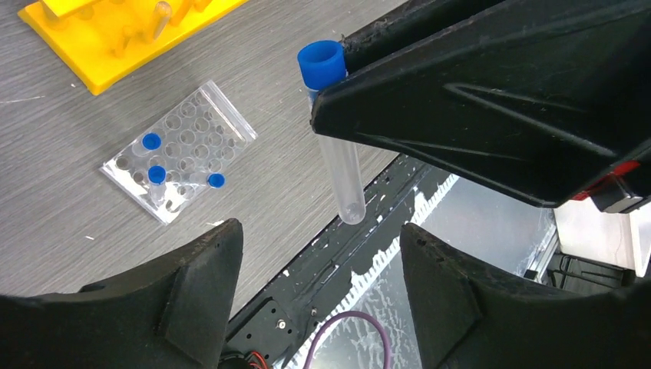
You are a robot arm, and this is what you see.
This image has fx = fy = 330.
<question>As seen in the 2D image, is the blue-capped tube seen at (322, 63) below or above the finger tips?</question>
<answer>above</answer>
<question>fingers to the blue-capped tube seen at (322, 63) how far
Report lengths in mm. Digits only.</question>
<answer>80</answer>
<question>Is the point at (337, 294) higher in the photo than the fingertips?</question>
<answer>no</answer>
